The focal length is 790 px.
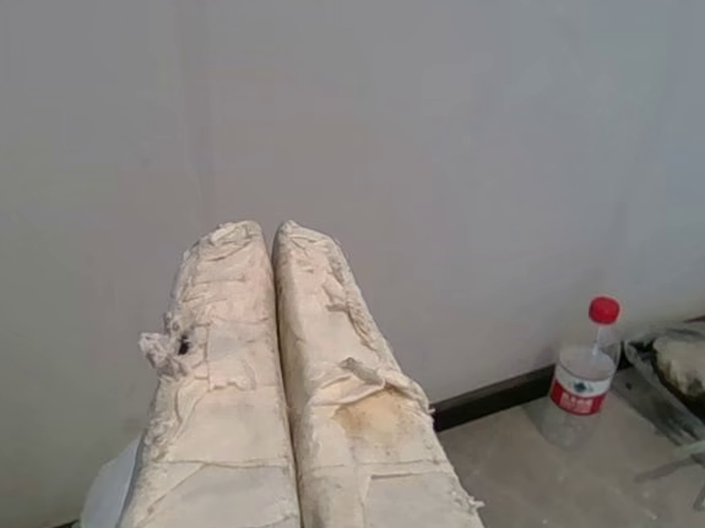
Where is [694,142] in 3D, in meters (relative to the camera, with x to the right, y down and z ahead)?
(0.402, -0.144, 1.051)

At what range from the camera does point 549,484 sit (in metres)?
1.041

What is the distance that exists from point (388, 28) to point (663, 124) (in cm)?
41.9

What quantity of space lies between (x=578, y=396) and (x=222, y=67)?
0.627 meters

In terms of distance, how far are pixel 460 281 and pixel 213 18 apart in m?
0.461

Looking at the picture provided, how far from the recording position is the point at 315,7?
2.295 feet

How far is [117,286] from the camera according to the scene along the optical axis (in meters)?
0.739

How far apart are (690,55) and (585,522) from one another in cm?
54.7

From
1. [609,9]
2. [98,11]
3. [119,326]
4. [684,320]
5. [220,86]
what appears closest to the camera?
[98,11]

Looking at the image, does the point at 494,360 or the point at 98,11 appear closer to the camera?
the point at 98,11

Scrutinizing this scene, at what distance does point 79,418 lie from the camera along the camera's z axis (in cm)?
79.9

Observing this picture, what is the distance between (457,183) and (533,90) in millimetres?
120

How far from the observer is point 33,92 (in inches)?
23.82

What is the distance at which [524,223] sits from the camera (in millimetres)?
980

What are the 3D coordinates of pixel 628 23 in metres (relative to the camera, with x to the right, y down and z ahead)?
(0.277, -0.247, 0.895)

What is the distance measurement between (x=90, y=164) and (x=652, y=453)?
821 mm

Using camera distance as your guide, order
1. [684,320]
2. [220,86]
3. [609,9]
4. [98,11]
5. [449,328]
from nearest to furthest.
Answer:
[98,11], [220,86], [609,9], [449,328], [684,320]

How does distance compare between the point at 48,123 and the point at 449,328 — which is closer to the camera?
the point at 48,123

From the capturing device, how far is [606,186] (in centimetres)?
101.6

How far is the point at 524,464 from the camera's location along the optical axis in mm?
1066

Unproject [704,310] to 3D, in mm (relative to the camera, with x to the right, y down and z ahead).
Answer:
(506, 72, 1278)

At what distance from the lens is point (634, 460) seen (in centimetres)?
108.6

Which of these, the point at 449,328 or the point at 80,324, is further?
the point at 449,328
